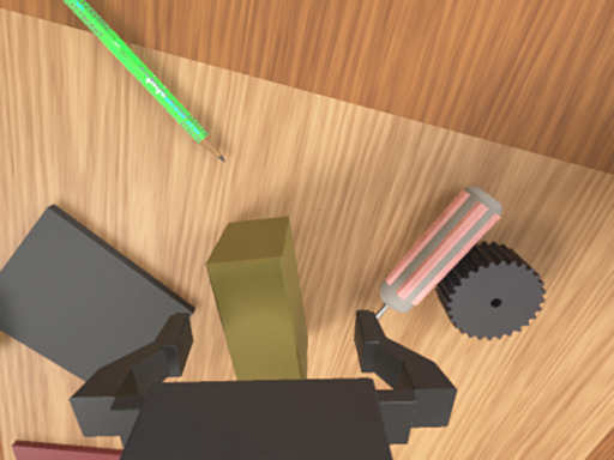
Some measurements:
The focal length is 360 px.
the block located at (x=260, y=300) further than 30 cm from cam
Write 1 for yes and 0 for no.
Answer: 0
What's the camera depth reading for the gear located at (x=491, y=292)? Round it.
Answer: 19 cm
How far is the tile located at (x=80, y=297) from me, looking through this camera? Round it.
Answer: 22 cm
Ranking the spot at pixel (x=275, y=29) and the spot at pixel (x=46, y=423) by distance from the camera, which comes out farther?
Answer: The spot at pixel (x=46, y=423)
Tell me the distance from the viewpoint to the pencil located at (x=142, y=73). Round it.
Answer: 17 cm
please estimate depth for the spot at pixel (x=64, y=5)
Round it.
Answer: 16 cm
